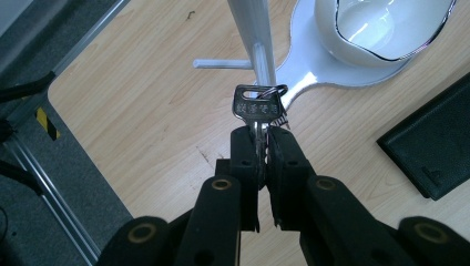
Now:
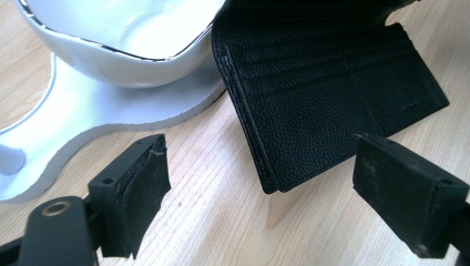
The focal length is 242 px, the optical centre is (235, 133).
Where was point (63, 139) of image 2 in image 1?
[298, 86]
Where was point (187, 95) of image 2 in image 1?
[378, 72]
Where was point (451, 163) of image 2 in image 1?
out of view
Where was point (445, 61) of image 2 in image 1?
out of view
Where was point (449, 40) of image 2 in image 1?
out of view
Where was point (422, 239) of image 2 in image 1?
on the gripper
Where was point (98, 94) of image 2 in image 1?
[319, 61]
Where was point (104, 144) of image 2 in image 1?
[316, 93]
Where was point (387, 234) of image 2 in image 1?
out of view
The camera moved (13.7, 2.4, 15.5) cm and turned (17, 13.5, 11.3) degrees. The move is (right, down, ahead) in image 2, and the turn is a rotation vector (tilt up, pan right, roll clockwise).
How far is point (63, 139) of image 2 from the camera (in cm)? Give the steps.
In image 1: (298, 86)
Lens distortion: small
With the camera's turn undone = (298, 86) rotated by (-17, -13.5, -11.3) degrees = (236, 153)
Disparity in x = 236 − 63 = 173 px
Pixels from centre = 236 − 235 = 1 px
Depth = (focal length × move right − pixels from centre × move ahead) ÷ disparity = (242 × 13.7 − 1 × 15.5) ÷ 173 = (3315.4 − 15.5) ÷ 173 = 3299.9 ÷ 173 = 19.1 cm
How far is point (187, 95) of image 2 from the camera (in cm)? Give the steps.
In image 1: (378, 72)
Lens distortion: small
With the camera's turn undone = (378, 72) rotated by (-17, -13.5, -11.3) degrees = (300, 129)
Disparity in x = 300 − 187 = 113 px
Pixels from centre = 300 − 235 = 65 px
Depth = (focal length × move right − pixels from centre × move ahead) ÷ disparity = (242 × 13.7 − 65 × 15.5) ÷ 113 = (3315.4 − 1007.5) ÷ 113 = 2307.9 ÷ 113 = 20.4 cm
